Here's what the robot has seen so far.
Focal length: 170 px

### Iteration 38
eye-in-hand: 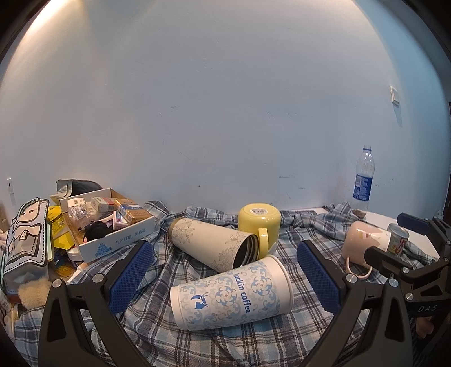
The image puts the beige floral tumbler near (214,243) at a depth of 26 cm.

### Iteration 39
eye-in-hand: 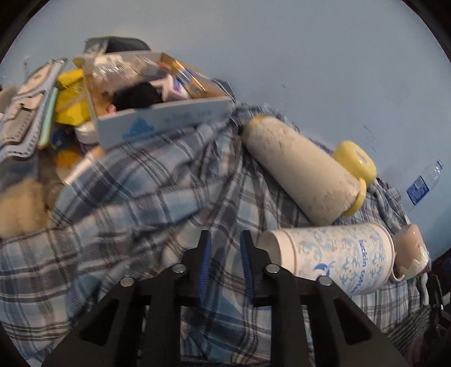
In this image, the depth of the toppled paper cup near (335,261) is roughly 10 cm.
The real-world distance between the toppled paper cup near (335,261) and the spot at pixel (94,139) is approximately 27 cm.

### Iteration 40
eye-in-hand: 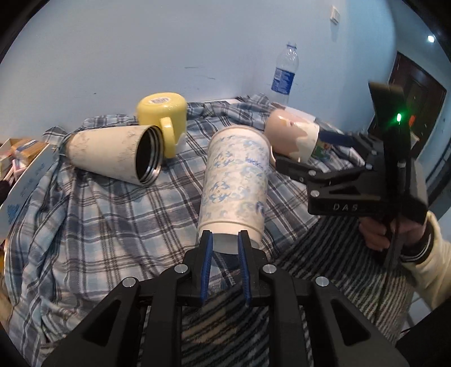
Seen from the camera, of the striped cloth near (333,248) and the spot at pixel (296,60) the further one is the spot at pixel (296,60).
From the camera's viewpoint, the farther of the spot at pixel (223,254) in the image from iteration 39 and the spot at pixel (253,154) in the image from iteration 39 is the spot at pixel (253,154) in the image from iteration 39.
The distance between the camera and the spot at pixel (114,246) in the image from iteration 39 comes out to 12 cm.
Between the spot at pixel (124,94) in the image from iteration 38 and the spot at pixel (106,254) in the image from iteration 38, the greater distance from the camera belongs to the spot at pixel (124,94) in the image from iteration 38.
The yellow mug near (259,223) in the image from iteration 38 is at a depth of 30 cm.
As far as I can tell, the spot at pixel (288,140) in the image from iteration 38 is 48 cm from the camera.
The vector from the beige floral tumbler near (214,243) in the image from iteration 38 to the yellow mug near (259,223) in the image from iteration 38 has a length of 9 cm.
